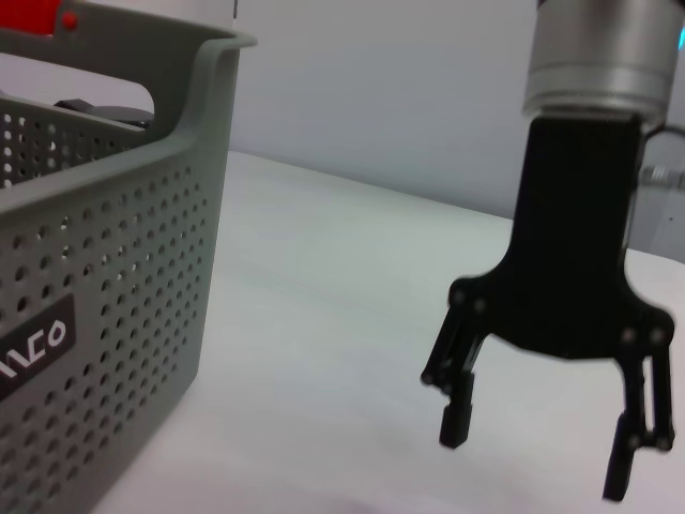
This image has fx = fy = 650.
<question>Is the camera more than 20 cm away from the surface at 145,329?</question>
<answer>yes</answer>
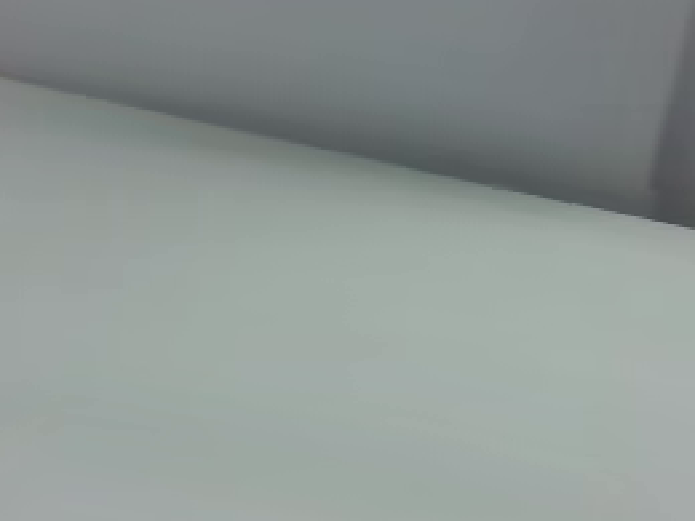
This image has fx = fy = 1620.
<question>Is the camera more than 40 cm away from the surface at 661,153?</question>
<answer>yes</answer>
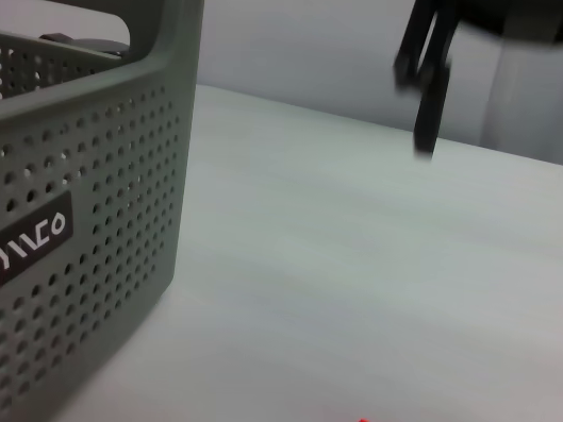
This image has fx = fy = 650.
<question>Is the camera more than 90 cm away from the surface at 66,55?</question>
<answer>no</answer>
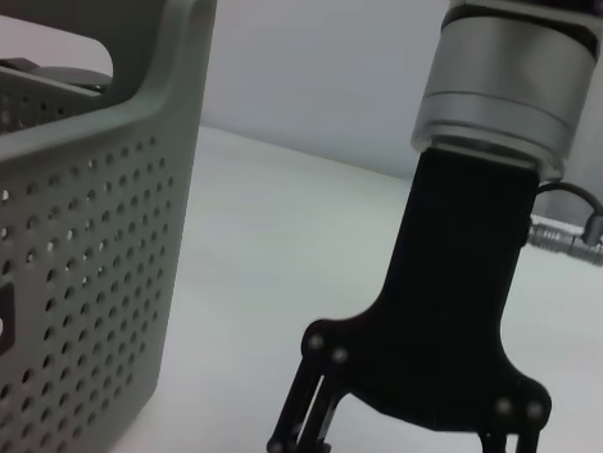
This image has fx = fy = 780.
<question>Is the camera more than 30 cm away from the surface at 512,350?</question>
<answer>yes</answer>
